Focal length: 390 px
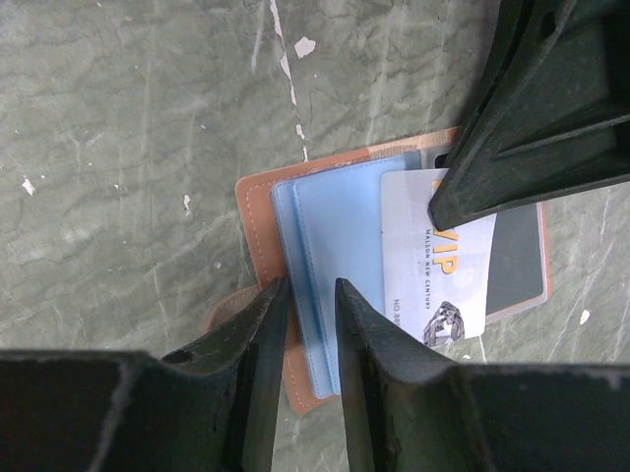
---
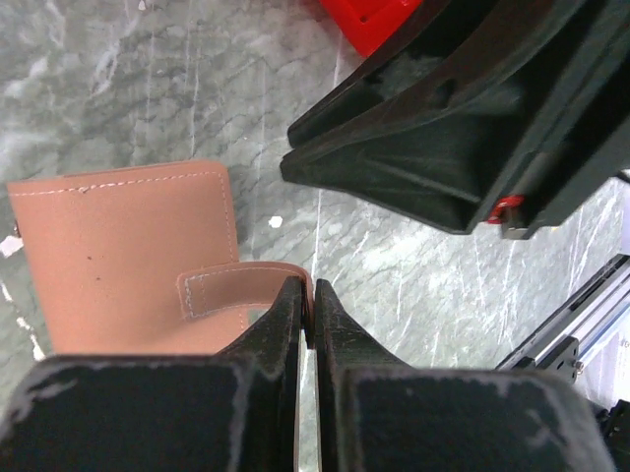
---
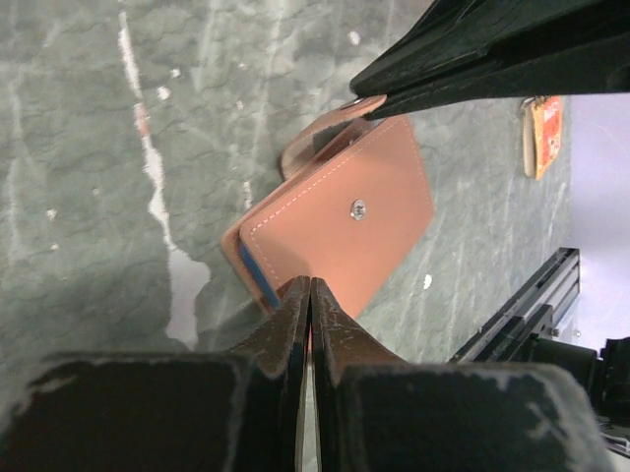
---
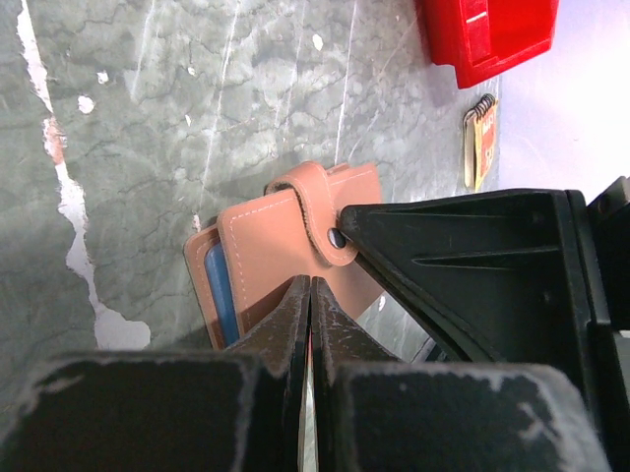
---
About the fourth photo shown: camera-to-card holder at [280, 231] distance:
13.9 centimeters
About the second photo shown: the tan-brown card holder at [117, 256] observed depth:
14.1 centimeters
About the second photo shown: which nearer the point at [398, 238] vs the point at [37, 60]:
The point at [37, 60]
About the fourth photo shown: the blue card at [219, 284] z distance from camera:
12.6 centimeters
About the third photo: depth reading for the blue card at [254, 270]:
14.7 centimeters
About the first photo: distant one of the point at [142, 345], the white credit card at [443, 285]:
The white credit card at [443, 285]
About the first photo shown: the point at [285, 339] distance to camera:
16.1 centimeters
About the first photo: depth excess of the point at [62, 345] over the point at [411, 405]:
8.3 centimeters
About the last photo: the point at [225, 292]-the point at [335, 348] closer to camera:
The point at [335, 348]
